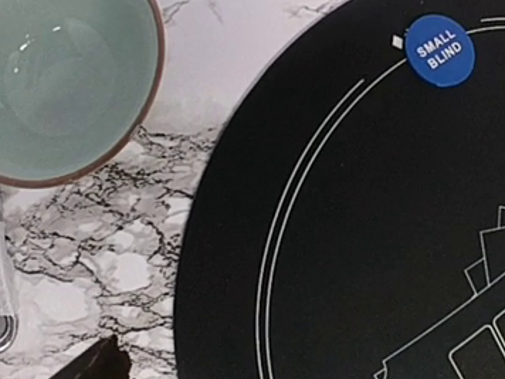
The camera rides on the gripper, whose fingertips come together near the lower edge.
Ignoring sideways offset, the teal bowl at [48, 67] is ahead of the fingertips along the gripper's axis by 15 centimeters.
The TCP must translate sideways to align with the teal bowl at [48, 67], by 15 centimeters to the left.
